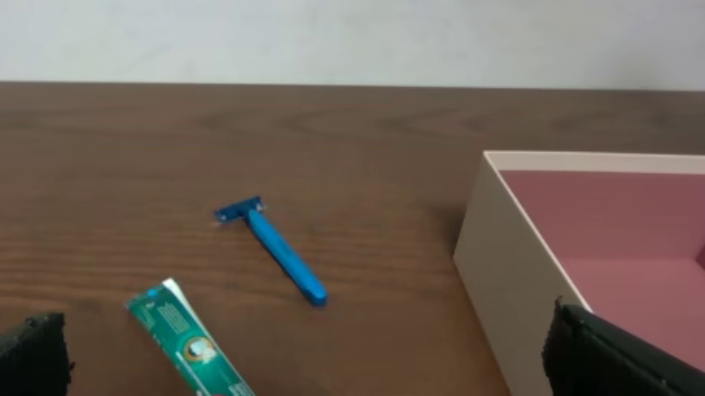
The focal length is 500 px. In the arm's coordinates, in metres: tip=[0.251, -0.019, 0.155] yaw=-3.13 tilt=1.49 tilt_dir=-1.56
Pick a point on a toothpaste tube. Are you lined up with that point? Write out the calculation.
Toothpaste tube: at (161, 310)
Where the gripper would land if it went straight down: below the picture
Error right in the picture: about -0.068 m
Error up in the picture: about 0.145 m
Picture right, in the arm's axes = (cos(yaw), sin(yaw)) = (cos(-3.13), sin(-3.13)) = (-1.000, -0.012)
Picture up, in the arm's axes = (-sin(yaw), cos(yaw)) = (0.012, -1.000)
Move = error right * picture right + error up * picture up = -0.068 * (-1.000, -0.012) + 0.145 * (0.012, -1.000) = (0.070, -0.144) m
New position = tip + move = (0.251, -0.019) + (0.070, -0.144) = (0.321, -0.163) m
Distance to move = sqrt(0.070^2 + (-0.144)^2) = 0.160 m
Lined up (within 0.02 m)? 0.160 >= 0.02, so no
